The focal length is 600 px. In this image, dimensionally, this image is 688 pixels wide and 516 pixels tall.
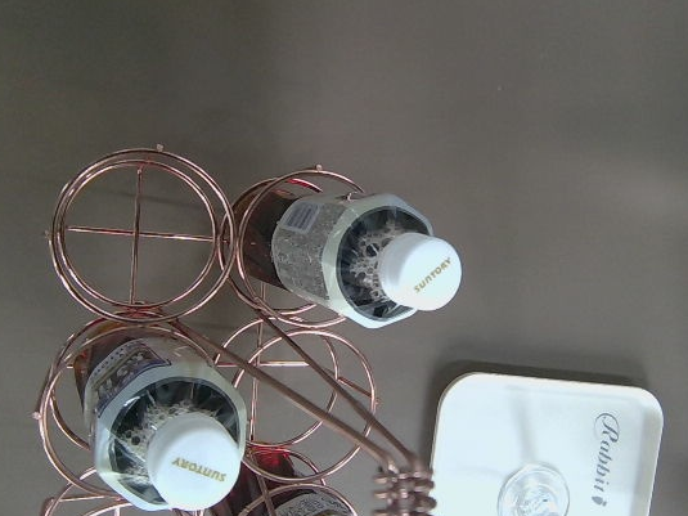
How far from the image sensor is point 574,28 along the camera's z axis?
518 mm

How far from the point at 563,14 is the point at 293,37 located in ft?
0.775

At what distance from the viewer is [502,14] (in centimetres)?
50.3

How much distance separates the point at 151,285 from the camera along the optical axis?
0.453m

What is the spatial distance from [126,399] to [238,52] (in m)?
0.298

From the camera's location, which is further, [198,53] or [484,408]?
[484,408]

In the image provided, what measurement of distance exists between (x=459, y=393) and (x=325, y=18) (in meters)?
0.325

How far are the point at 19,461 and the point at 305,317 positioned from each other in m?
0.233

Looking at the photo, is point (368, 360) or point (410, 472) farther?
point (368, 360)

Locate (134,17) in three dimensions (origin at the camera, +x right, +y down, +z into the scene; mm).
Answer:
(-152, -175, 440)

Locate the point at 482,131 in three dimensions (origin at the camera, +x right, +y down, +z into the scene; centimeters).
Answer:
(11.7, -10.6, 50.4)

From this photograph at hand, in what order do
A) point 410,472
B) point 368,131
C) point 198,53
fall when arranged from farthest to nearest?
point 368,131 → point 198,53 → point 410,472

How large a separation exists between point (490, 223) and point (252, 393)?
243 mm

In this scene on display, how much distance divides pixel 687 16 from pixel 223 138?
43.3 centimetres

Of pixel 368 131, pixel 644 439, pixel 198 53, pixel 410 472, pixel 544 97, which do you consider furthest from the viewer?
pixel 644 439

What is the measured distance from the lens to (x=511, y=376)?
0.513 m

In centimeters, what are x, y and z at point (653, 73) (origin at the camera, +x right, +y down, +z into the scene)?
(27.9, -16.6, 53.7)

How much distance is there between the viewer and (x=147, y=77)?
44.4 cm

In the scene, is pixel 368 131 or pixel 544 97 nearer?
pixel 368 131

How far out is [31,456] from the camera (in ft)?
1.442

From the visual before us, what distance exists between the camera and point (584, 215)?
52.9cm

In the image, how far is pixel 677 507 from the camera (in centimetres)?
56.6

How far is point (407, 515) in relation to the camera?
143mm
